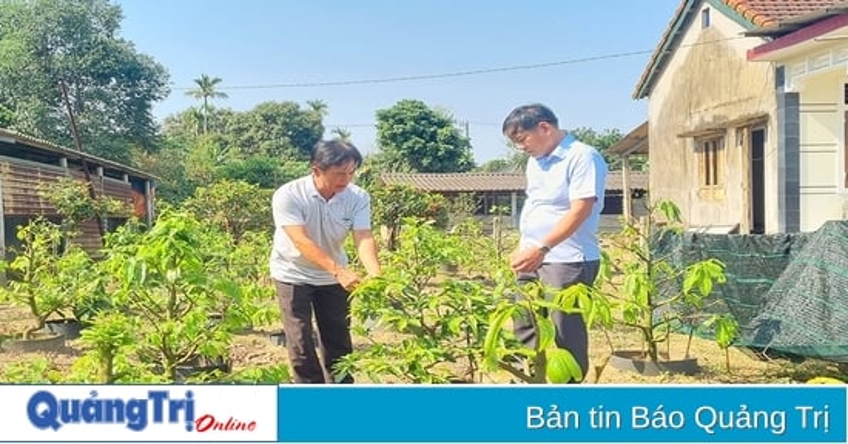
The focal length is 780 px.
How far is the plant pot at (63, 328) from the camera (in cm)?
741.4
